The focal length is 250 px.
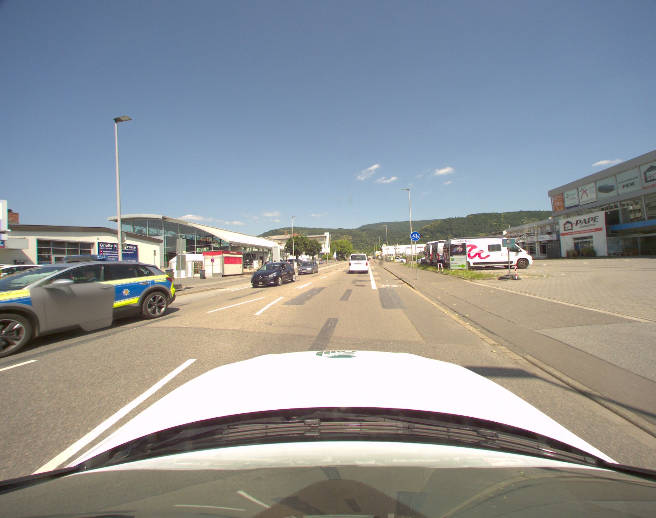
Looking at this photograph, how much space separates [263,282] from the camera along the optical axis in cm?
1439

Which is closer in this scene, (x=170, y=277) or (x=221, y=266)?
(x=170, y=277)

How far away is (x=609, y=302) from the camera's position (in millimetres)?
6115

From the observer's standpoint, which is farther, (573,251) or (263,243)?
(263,243)

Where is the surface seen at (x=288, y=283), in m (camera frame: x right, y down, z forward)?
(-2.90, 1.70, 16.33)

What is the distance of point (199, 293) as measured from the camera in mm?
14073

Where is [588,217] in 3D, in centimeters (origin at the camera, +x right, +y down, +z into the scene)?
(3367, -515, 3234)

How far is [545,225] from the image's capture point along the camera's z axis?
44.7 metres

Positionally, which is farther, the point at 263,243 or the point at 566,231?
the point at 263,243

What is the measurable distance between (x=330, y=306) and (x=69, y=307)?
19.9ft

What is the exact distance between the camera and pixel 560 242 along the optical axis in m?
36.5

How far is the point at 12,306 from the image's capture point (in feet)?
13.9

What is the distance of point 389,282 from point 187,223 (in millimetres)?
36385

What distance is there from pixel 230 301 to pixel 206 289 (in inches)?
269

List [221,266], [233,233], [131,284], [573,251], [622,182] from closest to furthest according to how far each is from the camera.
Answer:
[131,284] < [221,266] < [622,182] < [573,251] < [233,233]

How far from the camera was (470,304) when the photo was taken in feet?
25.0

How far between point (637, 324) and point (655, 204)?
44.4 meters

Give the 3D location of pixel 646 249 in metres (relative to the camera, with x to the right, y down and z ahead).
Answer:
(35.53, -0.88, 27.75)

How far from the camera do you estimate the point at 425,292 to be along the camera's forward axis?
10726 mm

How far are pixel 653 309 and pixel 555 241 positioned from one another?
42262 millimetres

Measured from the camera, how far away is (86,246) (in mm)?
24937

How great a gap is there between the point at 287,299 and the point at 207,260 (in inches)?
814

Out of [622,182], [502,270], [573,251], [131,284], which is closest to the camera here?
[131,284]
